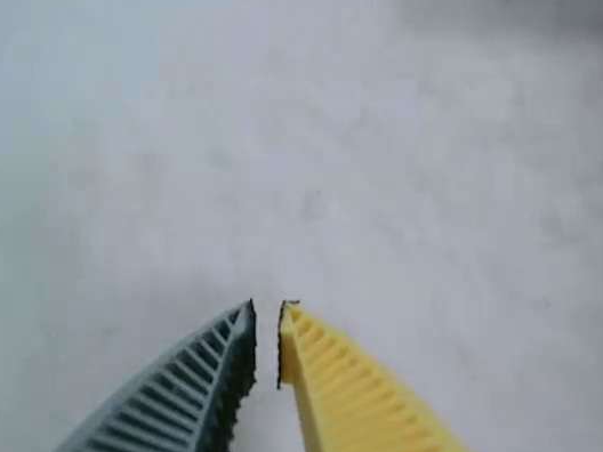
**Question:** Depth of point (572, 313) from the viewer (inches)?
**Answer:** approximately 6.7 inches

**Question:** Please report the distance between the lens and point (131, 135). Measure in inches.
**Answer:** approximately 9.2 inches

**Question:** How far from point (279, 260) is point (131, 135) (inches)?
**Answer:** approximately 3.7 inches

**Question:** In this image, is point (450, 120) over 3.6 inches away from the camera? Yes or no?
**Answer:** yes

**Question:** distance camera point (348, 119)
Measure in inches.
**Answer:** approximately 8.3 inches

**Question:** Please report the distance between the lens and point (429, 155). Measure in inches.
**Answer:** approximately 7.8 inches

